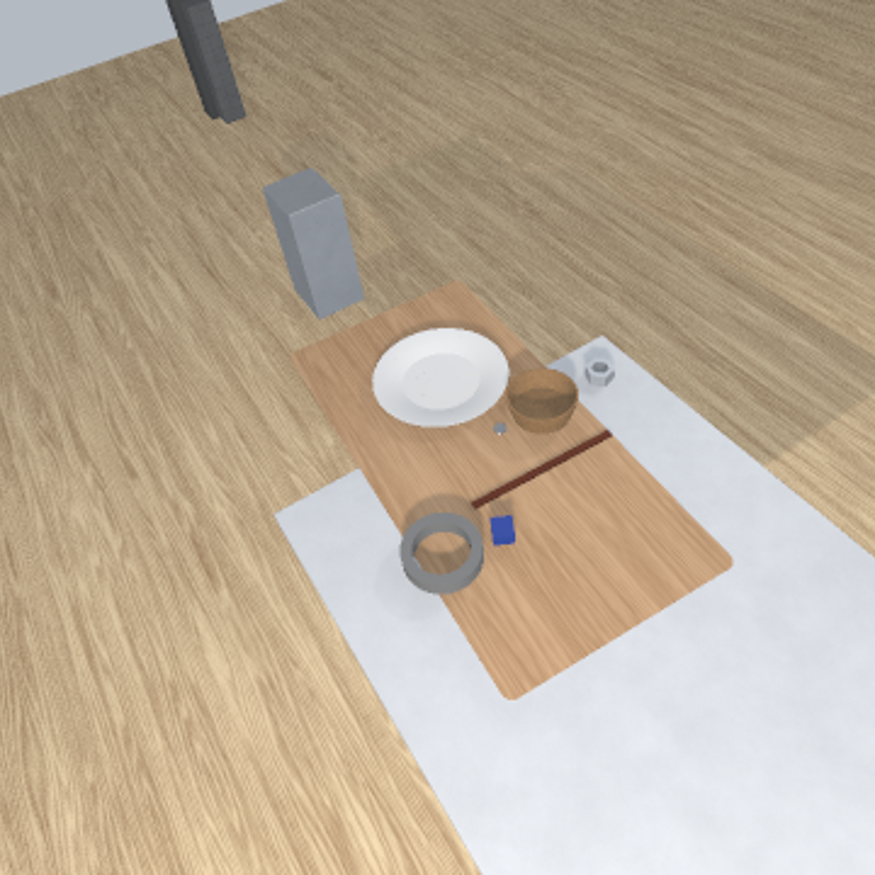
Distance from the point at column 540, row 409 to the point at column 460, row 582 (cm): 30.9 cm
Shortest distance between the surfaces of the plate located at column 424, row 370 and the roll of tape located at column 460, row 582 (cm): 15.3 cm
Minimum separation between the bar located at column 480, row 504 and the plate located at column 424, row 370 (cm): 11.7 cm
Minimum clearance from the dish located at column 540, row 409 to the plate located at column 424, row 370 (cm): 1.3 cm
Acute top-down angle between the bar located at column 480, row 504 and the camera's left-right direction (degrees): 29 deg
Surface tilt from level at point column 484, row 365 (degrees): 15 deg
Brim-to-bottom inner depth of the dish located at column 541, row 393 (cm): 3.1 cm
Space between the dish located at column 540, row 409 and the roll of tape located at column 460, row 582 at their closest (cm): 17.6 cm
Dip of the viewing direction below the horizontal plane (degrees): 50 deg
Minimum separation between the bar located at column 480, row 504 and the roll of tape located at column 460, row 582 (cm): 3.0 cm
